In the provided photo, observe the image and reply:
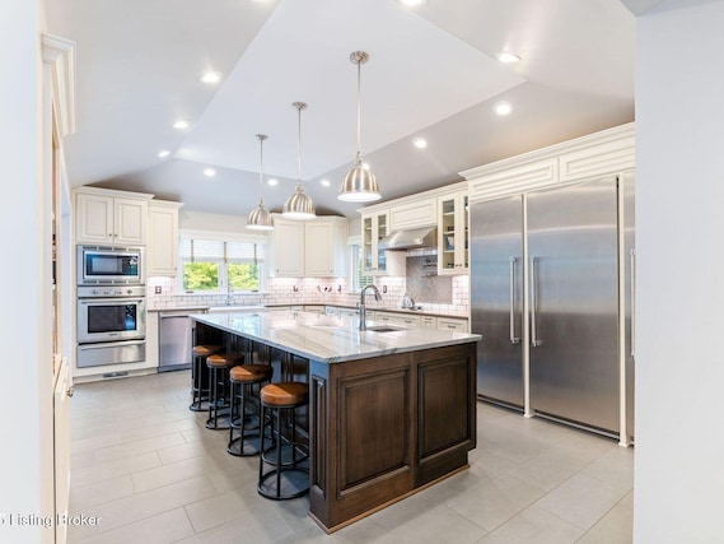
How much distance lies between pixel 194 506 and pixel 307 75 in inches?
127

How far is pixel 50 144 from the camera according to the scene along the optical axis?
4.99ft

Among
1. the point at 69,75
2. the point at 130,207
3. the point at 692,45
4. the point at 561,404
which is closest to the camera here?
the point at 692,45

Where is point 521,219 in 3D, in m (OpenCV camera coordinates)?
(1.58, -0.52, 3.95)

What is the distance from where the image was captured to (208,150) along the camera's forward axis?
5234 millimetres

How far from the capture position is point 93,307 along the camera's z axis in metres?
5.21

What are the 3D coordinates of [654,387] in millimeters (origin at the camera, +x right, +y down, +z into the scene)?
(1100, 435, 1484)

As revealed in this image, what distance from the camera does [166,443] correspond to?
329 cm

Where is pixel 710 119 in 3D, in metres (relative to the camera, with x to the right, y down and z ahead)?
(1.20, -0.53, 1.36)

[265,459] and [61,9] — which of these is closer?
[61,9]

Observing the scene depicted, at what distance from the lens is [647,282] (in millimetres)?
1498

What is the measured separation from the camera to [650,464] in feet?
4.94

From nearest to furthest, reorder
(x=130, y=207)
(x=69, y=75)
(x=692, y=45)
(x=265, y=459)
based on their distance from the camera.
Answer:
(x=692, y=45) → (x=69, y=75) → (x=265, y=459) → (x=130, y=207)

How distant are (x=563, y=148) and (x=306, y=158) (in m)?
3.26

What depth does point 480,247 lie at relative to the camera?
4.33 metres

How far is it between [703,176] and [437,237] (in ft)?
12.6

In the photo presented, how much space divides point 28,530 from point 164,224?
18.0ft

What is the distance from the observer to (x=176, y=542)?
206 centimetres

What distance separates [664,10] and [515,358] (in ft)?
10.4

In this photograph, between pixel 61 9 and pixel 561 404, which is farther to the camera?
pixel 561 404

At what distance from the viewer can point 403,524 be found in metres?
2.19

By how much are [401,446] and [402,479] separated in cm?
20
